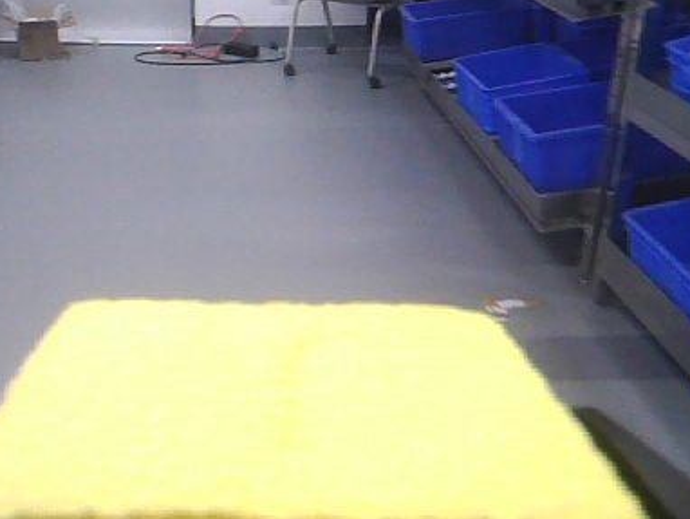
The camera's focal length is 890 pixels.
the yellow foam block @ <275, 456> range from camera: 8 cm
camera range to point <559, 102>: 258 cm
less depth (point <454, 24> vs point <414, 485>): point <414, 485>
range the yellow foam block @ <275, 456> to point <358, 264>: 228 cm
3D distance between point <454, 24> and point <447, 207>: 117 cm
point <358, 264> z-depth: 236 cm
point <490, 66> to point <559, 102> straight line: 50 cm
